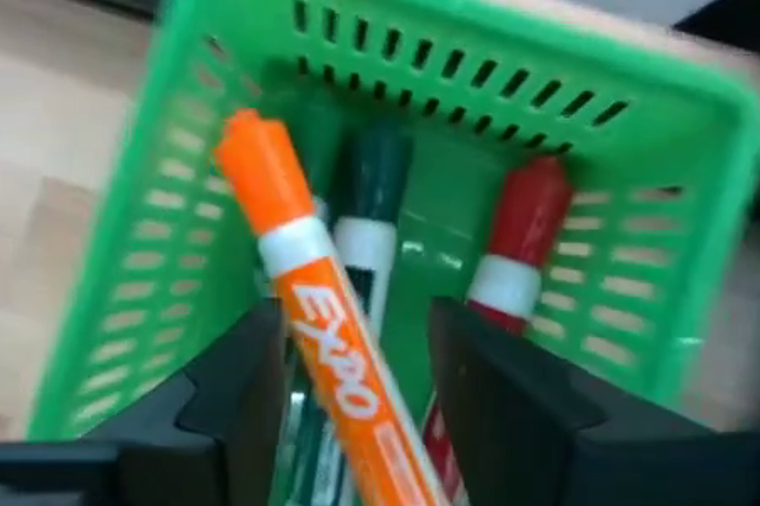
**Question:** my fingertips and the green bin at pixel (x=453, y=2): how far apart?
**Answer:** approx. 2.5 inches

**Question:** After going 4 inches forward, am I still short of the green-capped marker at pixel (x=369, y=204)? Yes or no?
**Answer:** no

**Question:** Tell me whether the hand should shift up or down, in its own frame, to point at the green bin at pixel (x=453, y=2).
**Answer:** up

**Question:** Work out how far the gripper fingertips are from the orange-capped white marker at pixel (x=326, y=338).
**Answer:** approx. 0.6 inches

